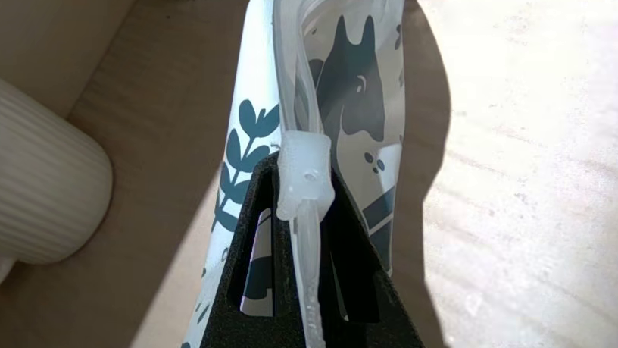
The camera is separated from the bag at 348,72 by 15 centimetres.
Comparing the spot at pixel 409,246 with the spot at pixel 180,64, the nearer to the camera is the spot at pixel 409,246.
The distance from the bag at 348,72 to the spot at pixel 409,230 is 9 centimetres.
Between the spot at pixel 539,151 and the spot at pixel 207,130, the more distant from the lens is the spot at pixel 207,130.
